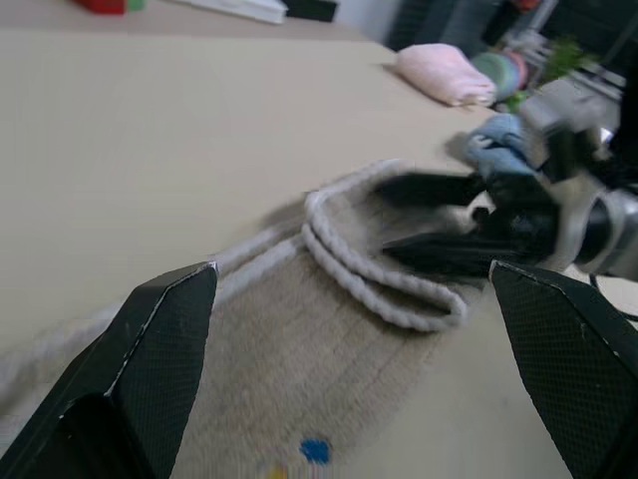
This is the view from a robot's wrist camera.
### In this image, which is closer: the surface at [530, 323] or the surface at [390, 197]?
The surface at [530, 323].

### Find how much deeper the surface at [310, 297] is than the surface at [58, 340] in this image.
~6.1 centimetres.

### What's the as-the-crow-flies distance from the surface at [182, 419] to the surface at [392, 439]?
~11.9 centimetres.

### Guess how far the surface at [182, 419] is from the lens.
~7.7 centimetres.

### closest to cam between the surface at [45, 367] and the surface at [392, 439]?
The surface at [45, 367].

